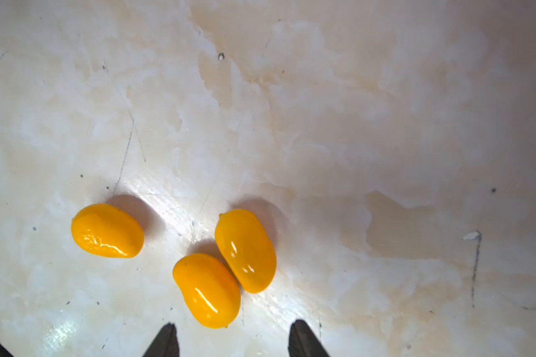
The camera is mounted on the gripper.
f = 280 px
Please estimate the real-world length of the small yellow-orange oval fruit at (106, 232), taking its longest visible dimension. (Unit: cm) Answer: 3.6 cm
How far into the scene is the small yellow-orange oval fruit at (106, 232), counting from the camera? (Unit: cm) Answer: 14.2 cm
